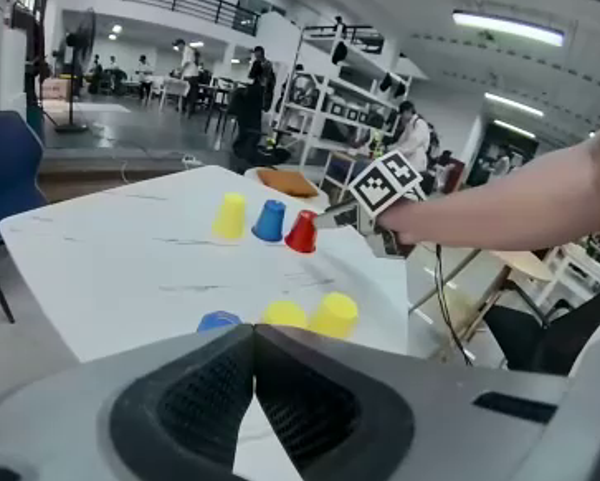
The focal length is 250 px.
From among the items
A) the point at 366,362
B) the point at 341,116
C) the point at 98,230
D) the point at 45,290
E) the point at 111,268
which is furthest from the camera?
the point at 341,116

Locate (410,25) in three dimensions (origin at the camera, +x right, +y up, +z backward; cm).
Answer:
(196.9, 334.4, -310.2)

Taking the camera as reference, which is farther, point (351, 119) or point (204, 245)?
point (351, 119)

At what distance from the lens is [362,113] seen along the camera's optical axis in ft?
11.30

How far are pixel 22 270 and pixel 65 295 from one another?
0.09m

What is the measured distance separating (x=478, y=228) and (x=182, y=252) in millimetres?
466

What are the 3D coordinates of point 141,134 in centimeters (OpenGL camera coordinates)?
(-203.0, 134.9, -261.4)

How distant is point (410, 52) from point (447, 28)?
1.24 m

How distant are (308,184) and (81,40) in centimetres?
294.7

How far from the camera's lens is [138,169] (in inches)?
72.87

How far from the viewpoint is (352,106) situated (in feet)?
10.56

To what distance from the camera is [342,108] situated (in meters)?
3.09

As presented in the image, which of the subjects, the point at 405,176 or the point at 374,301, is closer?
the point at 405,176

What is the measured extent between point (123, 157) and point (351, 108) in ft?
9.71

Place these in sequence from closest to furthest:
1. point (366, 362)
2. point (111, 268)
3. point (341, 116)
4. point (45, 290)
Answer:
point (366, 362) → point (45, 290) → point (111, 268) → point (341, 116)

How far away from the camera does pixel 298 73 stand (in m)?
2.67

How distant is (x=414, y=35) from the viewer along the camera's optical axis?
3395 mm

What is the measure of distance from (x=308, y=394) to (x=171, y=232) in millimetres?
456

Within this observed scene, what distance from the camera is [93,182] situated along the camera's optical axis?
63.20 inches

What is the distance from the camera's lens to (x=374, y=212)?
15.18 inches

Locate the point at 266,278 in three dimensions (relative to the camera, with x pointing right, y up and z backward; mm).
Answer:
(-57, -68, -442)

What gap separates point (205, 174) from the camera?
75.5 centimetres

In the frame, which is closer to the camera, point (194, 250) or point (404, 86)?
point (194, 250)
